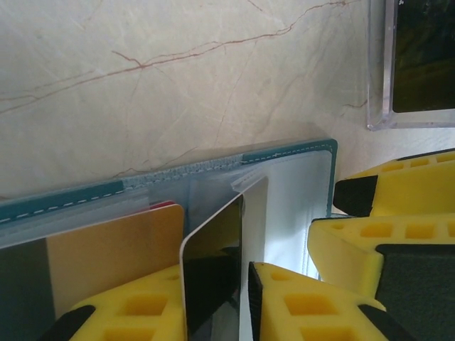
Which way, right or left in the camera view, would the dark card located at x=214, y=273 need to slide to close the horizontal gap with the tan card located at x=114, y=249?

Left.

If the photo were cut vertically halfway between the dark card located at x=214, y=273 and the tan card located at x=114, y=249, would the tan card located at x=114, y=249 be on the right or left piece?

Left.

